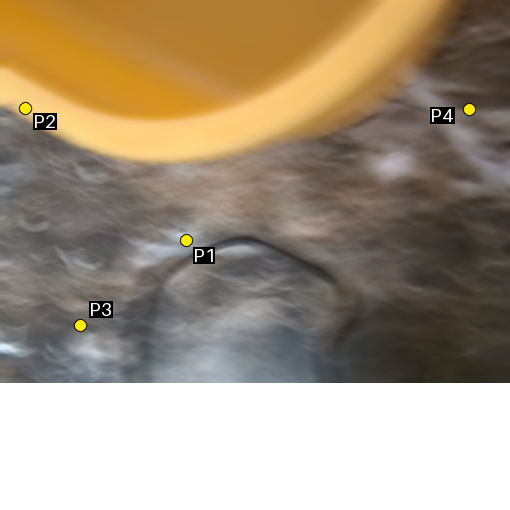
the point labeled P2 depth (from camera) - 8.3 cm
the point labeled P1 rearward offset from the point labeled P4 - 2.7 cm
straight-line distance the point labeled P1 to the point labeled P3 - 4.8 cm
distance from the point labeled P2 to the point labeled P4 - 9.4 cm
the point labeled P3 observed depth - 16.0 cm
